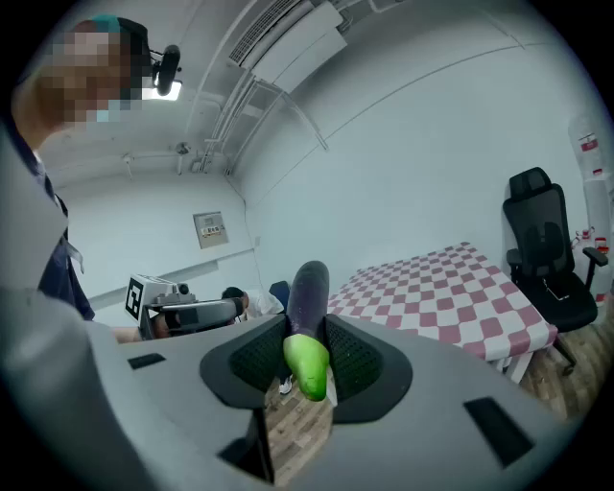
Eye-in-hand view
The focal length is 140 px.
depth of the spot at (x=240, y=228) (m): 2.32
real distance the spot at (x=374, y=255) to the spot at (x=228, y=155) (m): 2.61
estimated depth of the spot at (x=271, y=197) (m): 1.99
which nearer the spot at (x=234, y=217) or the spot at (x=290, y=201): spot at (x=290, y=201)
